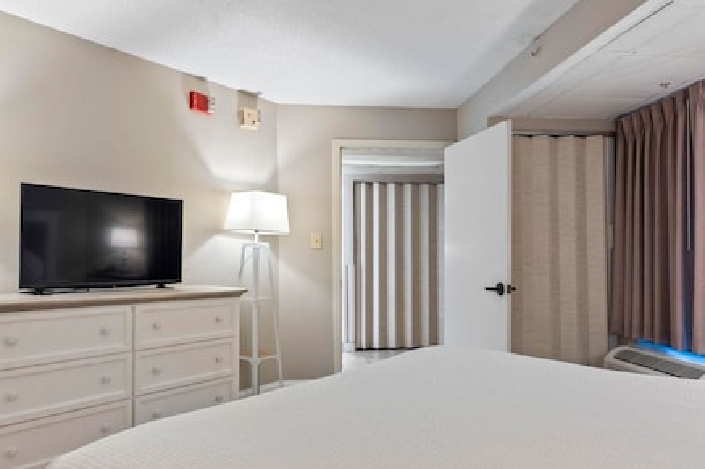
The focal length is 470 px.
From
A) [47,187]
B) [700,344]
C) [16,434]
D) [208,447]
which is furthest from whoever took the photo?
[700,344]

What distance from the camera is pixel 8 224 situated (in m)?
2.34

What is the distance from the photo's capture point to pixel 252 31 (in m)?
2.65

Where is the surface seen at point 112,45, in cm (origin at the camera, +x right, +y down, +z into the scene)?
(-140, -109, 279)

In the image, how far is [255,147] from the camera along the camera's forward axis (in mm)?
3619

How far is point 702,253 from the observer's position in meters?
2.76

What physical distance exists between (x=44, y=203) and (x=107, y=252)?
0.39 metres

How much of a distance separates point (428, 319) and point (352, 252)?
124 cm

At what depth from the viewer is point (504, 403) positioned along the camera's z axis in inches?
46.7

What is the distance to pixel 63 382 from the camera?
2.01m

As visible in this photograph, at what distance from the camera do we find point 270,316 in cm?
364

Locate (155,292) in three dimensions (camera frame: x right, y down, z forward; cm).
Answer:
(-105, 31, 248)

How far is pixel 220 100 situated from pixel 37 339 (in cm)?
206

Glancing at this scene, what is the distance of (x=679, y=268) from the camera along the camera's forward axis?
2939 mm

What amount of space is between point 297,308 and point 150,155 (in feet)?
5.08

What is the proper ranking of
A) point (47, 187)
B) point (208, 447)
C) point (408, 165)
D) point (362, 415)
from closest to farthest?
point (208, 447) < point (362, 415) < point (47, 187) < point (408, 165)

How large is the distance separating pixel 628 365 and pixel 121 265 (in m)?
3.26

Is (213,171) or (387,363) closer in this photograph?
(387,363)

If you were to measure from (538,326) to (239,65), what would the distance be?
277cm

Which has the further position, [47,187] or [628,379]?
[47,187]

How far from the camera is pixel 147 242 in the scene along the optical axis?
2.75 meters

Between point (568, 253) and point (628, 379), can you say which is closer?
point (628, 379)

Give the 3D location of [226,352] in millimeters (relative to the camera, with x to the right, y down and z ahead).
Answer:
(-738, 692, 2699)
